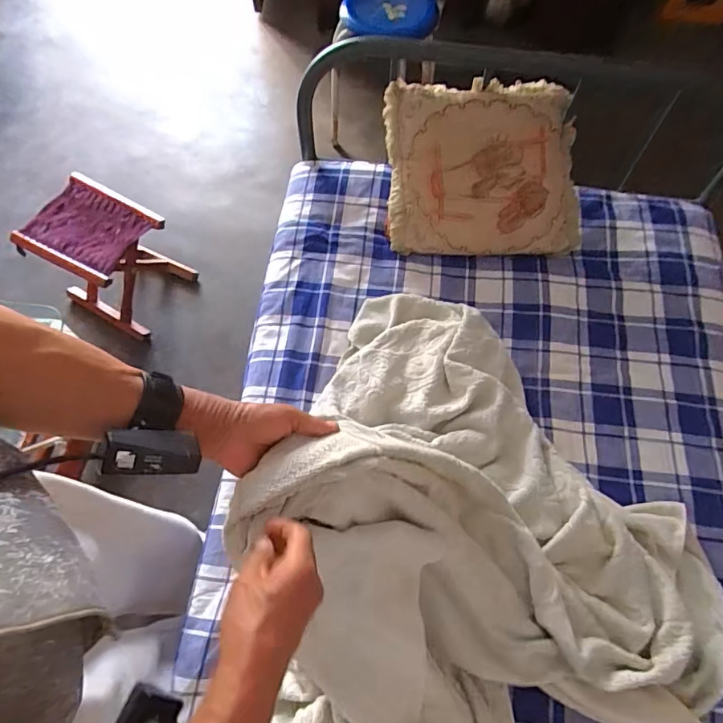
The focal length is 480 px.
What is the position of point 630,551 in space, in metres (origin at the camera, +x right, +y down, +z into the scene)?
(0.391, 0.277, 0.696)

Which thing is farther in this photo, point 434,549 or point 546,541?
point 546,541

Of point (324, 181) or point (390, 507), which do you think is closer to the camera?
point (390, 507)

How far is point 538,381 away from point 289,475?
1.918 feet

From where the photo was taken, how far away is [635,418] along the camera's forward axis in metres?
0.839

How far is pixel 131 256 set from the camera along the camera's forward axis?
4.745 feet

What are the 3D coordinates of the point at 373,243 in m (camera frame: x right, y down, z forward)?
(0.024, -0.245, 0.989)

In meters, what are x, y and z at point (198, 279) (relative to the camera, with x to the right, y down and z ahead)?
(-0.528, -0.264, 1.551)

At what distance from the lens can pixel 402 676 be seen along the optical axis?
22.04 inches

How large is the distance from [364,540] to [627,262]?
0.838m

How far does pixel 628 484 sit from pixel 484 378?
0.295 metres

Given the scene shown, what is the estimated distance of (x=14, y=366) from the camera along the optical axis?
12.84 inches

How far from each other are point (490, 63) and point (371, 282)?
456mm

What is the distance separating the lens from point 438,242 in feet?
3.186

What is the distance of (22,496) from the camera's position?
0.295 metres

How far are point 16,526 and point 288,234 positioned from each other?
2.663 feet

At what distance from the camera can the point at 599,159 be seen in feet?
3.520

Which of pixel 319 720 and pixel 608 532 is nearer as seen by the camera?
pixel 319 720

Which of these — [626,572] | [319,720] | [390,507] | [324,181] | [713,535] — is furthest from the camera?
[324,181]

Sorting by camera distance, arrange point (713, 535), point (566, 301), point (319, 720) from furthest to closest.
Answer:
point (566, 301) > point (713, 535) > point (319, 720)

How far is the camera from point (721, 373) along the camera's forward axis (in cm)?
88.0

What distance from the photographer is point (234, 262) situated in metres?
1.548

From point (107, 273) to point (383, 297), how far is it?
771 mm
